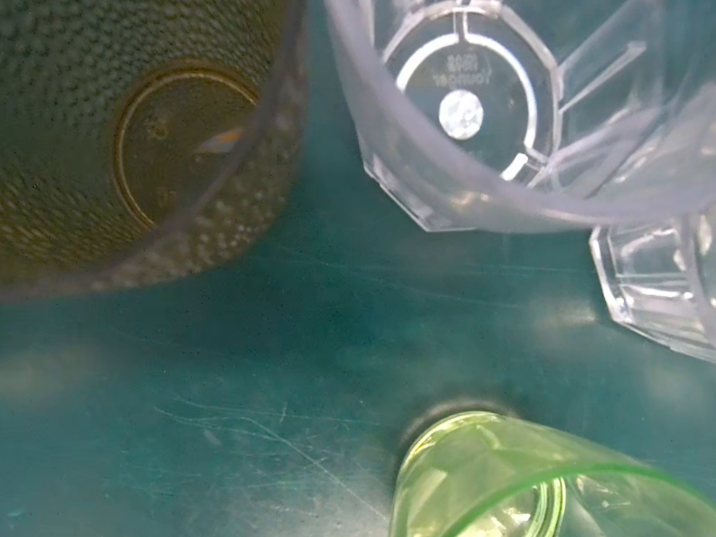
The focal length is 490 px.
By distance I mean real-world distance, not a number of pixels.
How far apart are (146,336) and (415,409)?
87 millimetres

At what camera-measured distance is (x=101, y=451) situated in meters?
0.152

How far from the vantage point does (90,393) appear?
0.501ft

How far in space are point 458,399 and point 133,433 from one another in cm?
10.4

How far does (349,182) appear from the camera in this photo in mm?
157

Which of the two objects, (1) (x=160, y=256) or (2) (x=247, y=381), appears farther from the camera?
(2) (x=247, y=381)

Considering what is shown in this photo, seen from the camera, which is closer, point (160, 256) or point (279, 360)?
point (160, 256)

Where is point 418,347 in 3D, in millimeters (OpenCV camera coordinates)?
(20, 25, 155)

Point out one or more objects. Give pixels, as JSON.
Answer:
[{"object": "brown glass", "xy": [3, 86]}]

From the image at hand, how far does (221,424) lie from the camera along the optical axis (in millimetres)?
153

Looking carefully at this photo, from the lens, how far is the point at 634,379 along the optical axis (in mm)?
156

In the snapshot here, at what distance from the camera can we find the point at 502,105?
15.7cm

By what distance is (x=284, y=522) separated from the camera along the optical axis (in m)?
0.152

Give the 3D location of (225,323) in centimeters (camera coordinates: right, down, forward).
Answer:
(-4.1, 1.7, 15.4)

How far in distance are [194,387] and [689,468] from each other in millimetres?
169

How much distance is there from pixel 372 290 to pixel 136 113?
8.4 centimetres

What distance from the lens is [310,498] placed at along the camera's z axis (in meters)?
0.152

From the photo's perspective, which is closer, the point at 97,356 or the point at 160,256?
the point at 160,256
